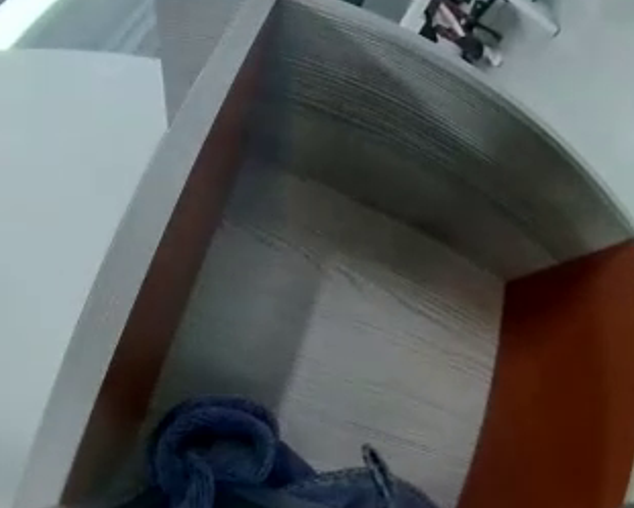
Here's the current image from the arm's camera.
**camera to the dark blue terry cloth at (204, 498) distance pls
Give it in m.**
0.074

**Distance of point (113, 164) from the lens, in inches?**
8.2

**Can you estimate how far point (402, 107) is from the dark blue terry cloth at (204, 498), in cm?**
21.4

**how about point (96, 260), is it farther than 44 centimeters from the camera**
No

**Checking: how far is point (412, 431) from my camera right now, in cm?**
22.5

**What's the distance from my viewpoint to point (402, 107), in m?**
0.188

